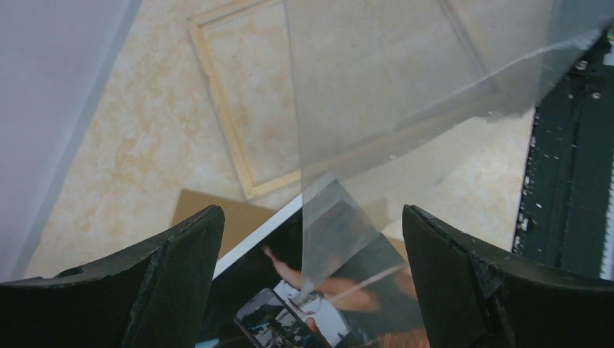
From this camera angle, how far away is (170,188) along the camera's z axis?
496 millimetres

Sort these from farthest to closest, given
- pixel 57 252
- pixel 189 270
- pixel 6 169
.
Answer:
pixel 57 252 → pixel 6 169 → pixel 189 270

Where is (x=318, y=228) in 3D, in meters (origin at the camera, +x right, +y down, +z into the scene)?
(0.010, 0.081, 0.468)

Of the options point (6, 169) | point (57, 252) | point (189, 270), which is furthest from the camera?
point (57, 252)

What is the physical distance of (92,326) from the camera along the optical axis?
0.204ft

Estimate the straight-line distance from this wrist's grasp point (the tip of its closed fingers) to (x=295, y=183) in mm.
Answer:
338

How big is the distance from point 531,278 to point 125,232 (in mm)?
544

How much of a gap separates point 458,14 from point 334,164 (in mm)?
337

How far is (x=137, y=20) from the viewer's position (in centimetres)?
56.2

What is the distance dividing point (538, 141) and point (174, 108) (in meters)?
0.584

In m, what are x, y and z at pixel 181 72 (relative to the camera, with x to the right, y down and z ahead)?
(-0.225, -0.174, 0.536)

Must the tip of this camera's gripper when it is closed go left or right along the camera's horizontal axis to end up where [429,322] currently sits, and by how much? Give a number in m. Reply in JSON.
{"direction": "right", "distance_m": 0.043}

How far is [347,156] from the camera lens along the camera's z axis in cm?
48.9

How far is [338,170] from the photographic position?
19.10 inches

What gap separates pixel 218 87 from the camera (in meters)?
0.524

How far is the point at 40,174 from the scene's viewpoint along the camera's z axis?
0.496m

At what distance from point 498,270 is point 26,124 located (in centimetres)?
61.3

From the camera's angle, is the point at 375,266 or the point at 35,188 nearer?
the point at 375,266

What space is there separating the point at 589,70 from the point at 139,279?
2.153ft

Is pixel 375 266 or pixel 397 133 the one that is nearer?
pixel 375 266

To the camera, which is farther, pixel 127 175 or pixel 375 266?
pixel 127 175

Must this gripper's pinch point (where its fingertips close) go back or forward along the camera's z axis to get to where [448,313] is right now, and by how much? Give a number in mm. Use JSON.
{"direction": "back", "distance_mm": 51}

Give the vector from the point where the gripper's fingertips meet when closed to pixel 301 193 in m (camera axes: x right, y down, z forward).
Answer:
(-0.016, 0.011, 0.331)

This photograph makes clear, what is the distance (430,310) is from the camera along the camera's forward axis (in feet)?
0.374

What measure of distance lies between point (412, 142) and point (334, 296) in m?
0.260

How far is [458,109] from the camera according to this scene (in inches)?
19.49

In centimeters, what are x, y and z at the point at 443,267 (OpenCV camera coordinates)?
(4.3, 3.1, 10.2)
